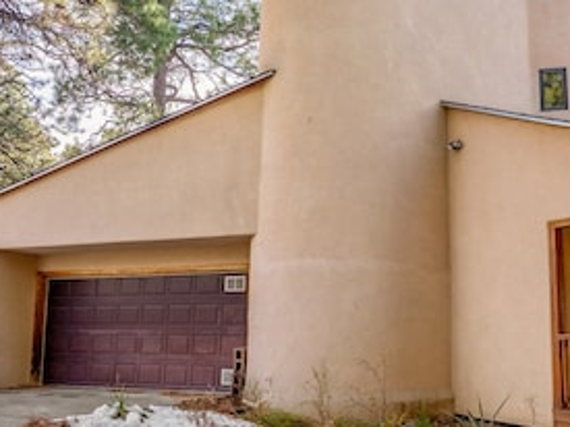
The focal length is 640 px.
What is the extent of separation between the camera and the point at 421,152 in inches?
356

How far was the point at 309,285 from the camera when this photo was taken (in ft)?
28.9

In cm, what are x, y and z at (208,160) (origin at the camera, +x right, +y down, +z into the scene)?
(-112, -83, 1073)

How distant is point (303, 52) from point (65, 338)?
7.60 meters

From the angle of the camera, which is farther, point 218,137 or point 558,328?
point 218,137

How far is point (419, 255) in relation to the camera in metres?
8.77

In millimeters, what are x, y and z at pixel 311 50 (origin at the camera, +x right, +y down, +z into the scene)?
(442, -2350, 9469)

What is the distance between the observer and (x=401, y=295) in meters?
8.62

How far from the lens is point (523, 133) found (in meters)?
7.67

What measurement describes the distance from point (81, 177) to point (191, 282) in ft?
8.40

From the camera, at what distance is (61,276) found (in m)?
13.8

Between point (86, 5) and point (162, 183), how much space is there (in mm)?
2896

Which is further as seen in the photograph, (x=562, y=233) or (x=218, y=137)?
(x=218, y=137)

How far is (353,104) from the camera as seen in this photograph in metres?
9.07

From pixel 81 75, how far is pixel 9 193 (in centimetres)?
476

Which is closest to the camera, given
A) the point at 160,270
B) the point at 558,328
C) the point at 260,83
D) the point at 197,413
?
the point at 558,328

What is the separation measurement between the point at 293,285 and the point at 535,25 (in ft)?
19.8

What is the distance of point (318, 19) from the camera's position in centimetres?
951

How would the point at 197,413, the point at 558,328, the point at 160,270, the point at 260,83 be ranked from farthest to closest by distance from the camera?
1. the point at 160,270
2. the point at 260,83
3. the point at 197,413
4. the point at 558,328

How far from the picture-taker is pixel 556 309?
697 cm

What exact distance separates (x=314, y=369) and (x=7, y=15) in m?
5.20

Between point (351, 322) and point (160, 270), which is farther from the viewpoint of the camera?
point (160, 270)

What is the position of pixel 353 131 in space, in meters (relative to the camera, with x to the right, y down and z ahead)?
(0.99, -1.14, 9.00)
